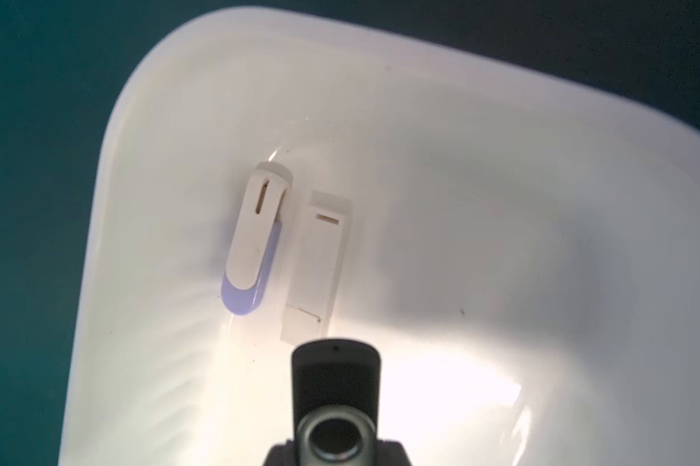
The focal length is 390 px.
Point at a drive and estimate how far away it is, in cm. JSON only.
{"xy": [334, 391], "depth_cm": 8.4}
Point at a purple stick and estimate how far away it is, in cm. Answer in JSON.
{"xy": [255, 242], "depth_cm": 15.8}
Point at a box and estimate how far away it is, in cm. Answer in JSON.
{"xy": [573, 224], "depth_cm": 12.2}
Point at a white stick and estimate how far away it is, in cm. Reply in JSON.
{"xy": [320, 254], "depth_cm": 15.4}
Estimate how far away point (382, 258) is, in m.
0.146
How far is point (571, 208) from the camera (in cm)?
12.1
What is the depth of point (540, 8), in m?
0.121
